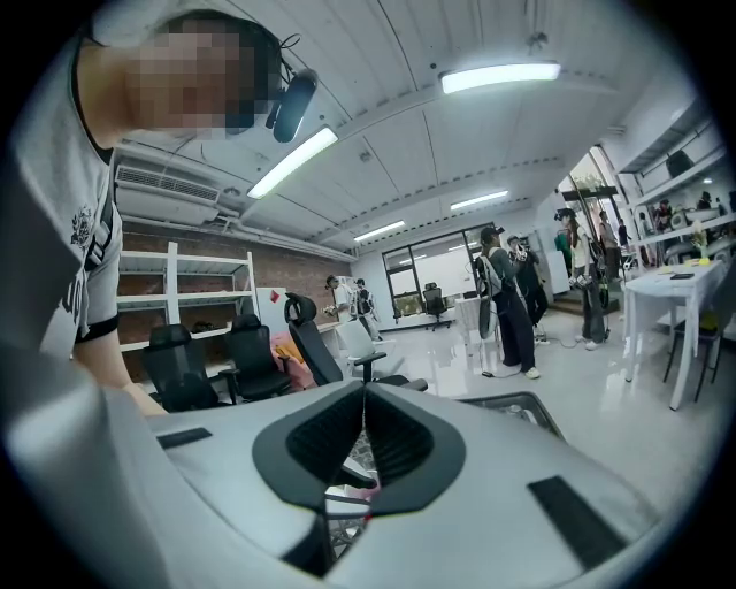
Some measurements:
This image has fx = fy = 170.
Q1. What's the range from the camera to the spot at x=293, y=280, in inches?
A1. Roughly 118.3in

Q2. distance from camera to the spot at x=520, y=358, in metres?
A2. Roughly 1.343m

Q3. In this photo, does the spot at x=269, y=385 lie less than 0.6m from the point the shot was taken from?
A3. No

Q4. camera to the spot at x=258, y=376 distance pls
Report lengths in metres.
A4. Roughly 1.456m

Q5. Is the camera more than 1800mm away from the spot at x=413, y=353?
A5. Yes

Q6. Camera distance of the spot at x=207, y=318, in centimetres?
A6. Roughly 160.2cm

